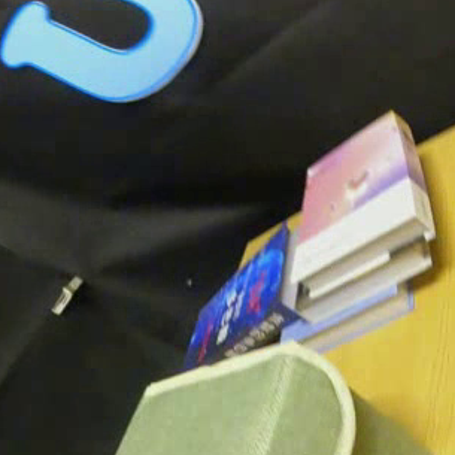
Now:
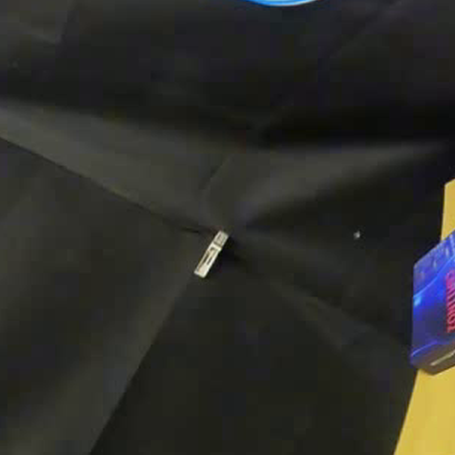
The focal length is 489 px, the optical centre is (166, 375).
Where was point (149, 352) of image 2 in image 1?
[10, 372]
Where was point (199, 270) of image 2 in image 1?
[56, 308]
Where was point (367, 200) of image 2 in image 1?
[196, 254]
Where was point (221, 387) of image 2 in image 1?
[66, 401]
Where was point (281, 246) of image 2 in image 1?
[124, 290]
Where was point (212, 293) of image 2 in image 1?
[65, 326]
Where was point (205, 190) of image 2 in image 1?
[66, 242]
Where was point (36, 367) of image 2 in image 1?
out of view
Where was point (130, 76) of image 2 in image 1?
[11, 148]
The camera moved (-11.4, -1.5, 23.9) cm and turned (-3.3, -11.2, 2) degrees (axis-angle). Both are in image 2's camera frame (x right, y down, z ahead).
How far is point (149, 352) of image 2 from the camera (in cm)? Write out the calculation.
Match in image 1: (10, 372)
Lens distortion: too large to triangulate
Depth ≈ 91.3 cm
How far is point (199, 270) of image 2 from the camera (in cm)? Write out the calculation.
Match in image 1: (56, 308)
Lens distortion: too large to triangulate
Depth ≈ 95.8 cm
